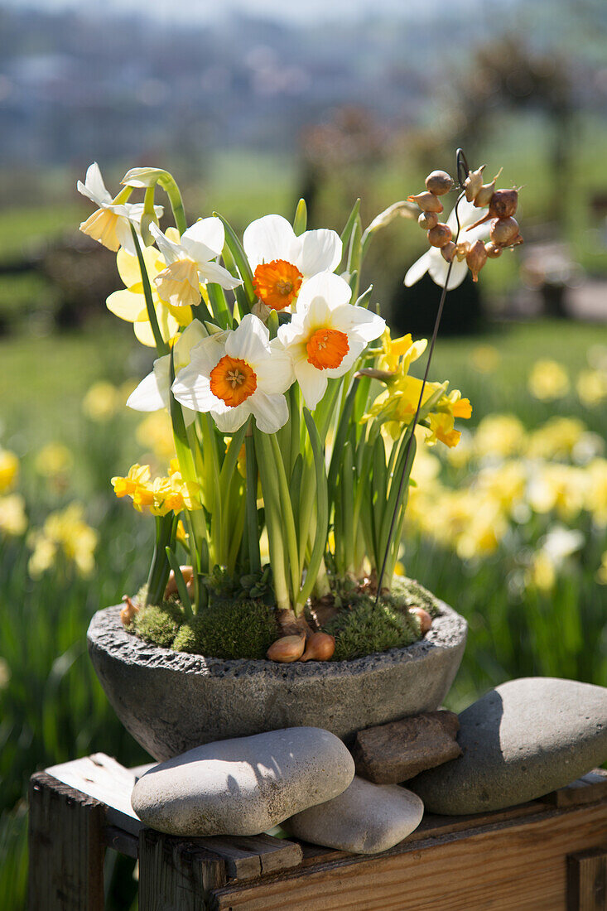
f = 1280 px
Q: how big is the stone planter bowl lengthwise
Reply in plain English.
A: I make the stone planter bowl about 234 mm.
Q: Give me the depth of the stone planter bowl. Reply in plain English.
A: I'd estimate 844 mm.
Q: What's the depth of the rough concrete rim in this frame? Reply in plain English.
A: About 852 mm from the camera.
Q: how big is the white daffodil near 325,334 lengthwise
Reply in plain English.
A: Around 84 mm long.
